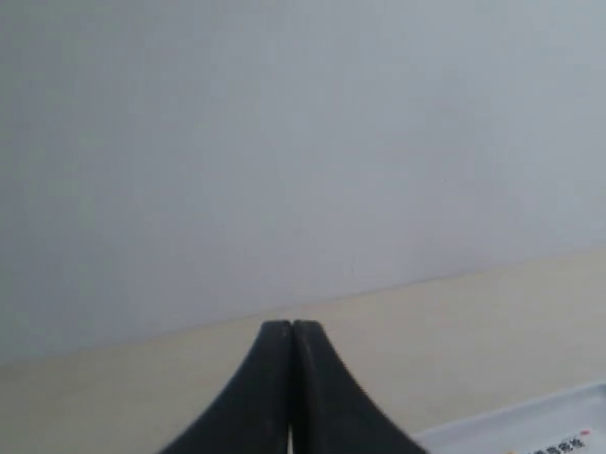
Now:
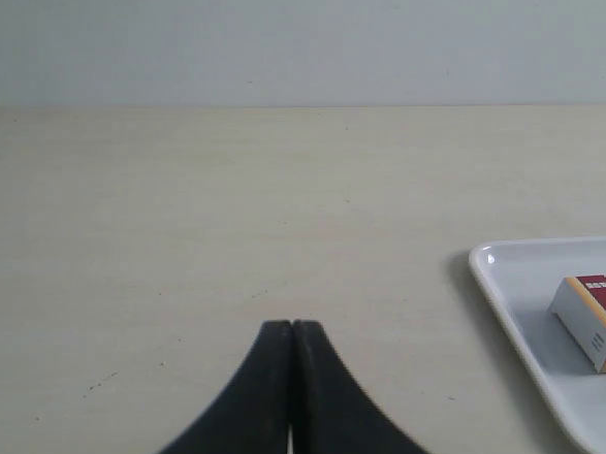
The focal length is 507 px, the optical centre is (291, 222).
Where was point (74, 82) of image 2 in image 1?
[25, 342]
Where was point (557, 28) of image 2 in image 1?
[429, 221]
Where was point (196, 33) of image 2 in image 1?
[134, 280]
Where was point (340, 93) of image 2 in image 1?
[267, 302]
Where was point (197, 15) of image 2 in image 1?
[134, 267]
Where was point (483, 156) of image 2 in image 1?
[396, 342]
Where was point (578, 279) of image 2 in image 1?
out of view
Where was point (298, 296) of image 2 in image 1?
out of view
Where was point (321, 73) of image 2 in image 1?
[248, 290]
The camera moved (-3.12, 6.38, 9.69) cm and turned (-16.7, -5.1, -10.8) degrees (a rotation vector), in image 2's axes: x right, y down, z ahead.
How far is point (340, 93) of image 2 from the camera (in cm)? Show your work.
Same point in image 1: (267, 302)
Lens distortion: small
With the camera's turn undone = (267, 302) rotated by (16.7, 5.1, 10.8) degrees = (312, 152)
Shift in y = 152 - 93 = 59 px
Pixels from centre = 152 - 222 = -70 px
Depth = (focal length × move down - pixels from centre × move ahead) / shift = (507 × 6.38 - (-70) × 9.69) / 59 = (3234.66 - (-678.3)) / 59 = 3912.96 / 59 = 66.3 cm
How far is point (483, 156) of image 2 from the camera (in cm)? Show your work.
Same point in image 1: (396, 342)
Lens distortion: small
With the camera's turn undone = (396, 342) rotated by (16.7, 5.1, 10.8) degrees = (430, 215)
Shift in y = 215 - 156 = 59 px
Pixels from centre = 215 - 222 = -7 px
Depth = (focal length × move down - pixels from centre × move ahead) / shift = (507 × 6.38 - (-7) × 9.69) / 59 = (3234.66 - (-67.83)) / 59 = 3302.49 / 59 = 56.0 cm
